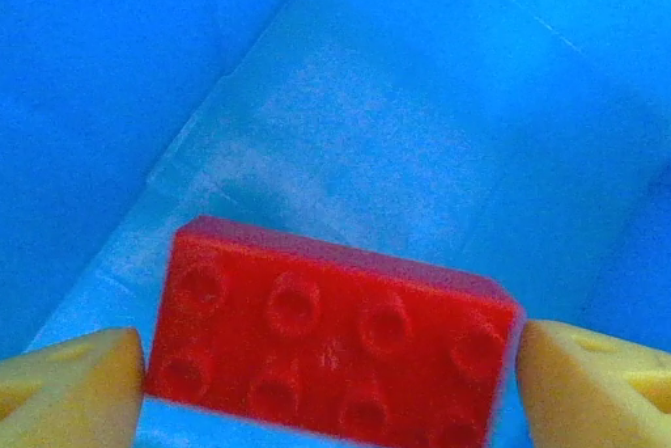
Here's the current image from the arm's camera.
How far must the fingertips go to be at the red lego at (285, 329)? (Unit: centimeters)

1.5 centimeters.

